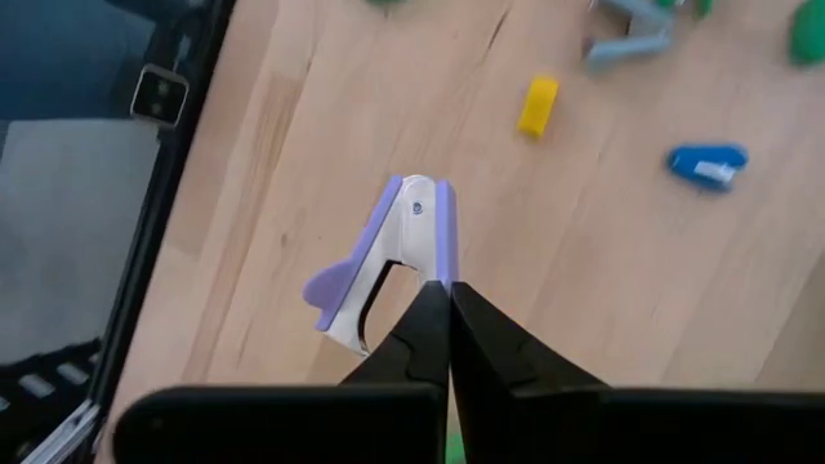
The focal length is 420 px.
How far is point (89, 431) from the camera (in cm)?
40.9
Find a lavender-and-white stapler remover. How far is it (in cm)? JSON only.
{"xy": [386, 263], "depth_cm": 13.1}
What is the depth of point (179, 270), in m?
0.386
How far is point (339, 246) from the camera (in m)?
0.340
